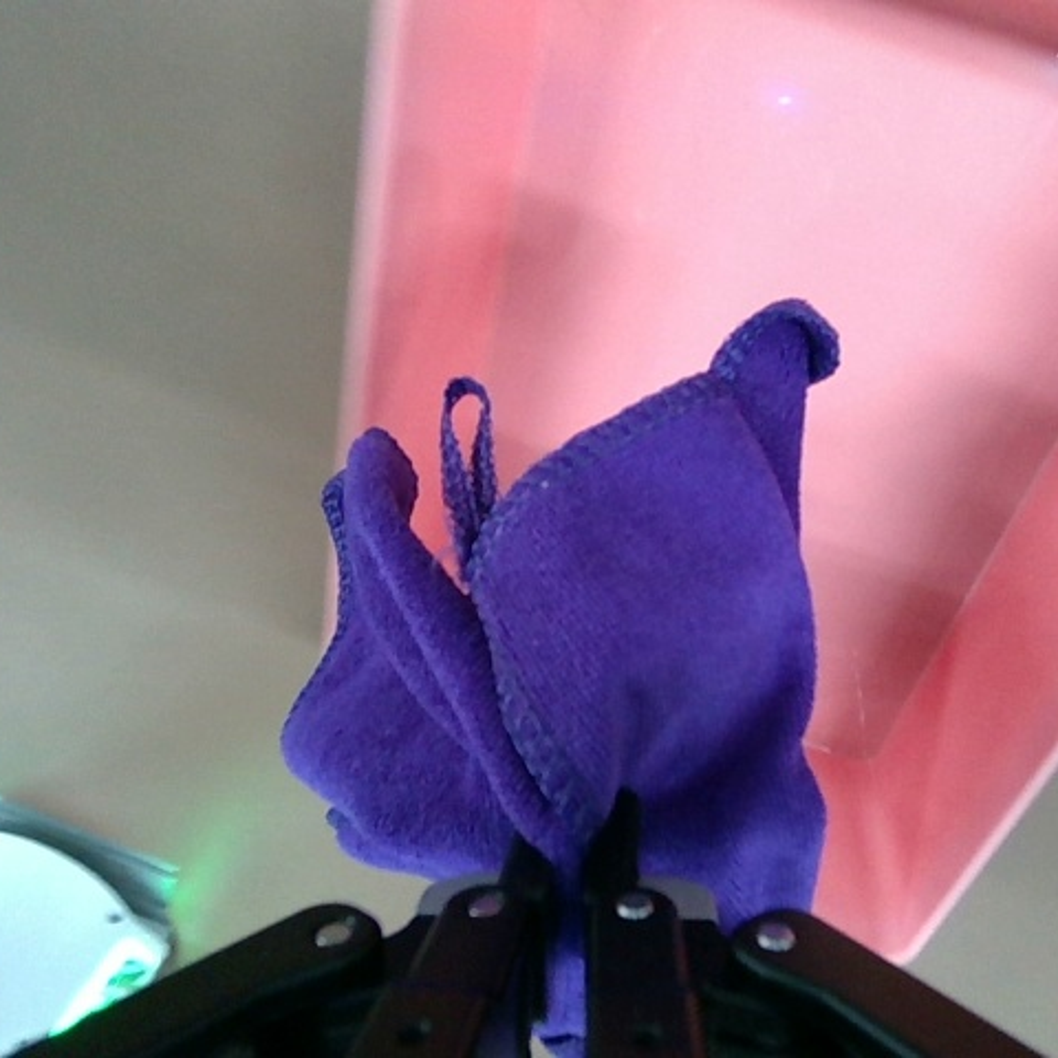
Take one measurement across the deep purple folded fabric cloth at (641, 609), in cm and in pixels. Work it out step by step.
Actual size ≈ 10.2 cm
Edge pixels: (339, 601), (811, 615)
Apparent size = sqrt((811 - 339)^2 + (615 - 601)^2) = 472 px
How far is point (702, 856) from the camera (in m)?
0.170
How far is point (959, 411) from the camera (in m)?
0.319
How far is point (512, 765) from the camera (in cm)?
13.8
